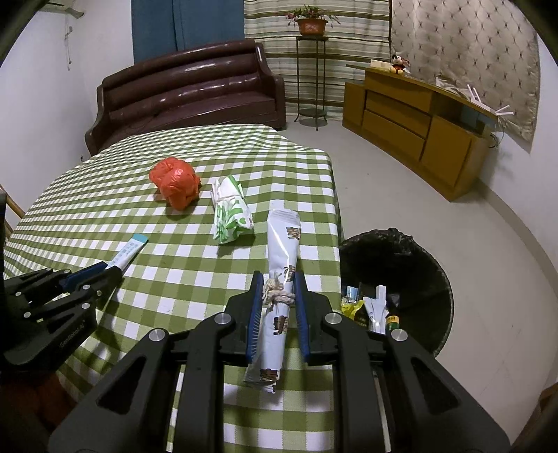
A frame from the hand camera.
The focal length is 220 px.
How much distance separates the camera from the spot at [152, 324]?
Looks like 13.1 cm.

What distance is the bin seen at [412, 278] from the camera at?
It's 31.1 cm away.

Along the viewing direction, how far away is the spot at [292, 237]?
It's roughly 13.3 cm from the lens.

How far back from the lens is the tied packet seen at [282, 264]?
Looks like 12.1 cm.

Looking at this photo, what's the depth of the spot at [121, 232]?
Roughly 20.9 cm.

